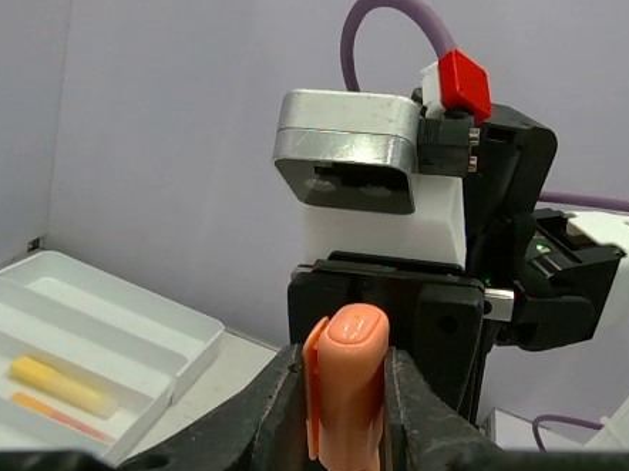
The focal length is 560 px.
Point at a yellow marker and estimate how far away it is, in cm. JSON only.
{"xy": [27, 370], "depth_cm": 58.1}
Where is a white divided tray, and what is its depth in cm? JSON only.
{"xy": [50, 308], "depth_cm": 67.7}
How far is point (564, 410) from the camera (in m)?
0.85
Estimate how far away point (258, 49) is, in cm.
70.4
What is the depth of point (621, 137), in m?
0.67
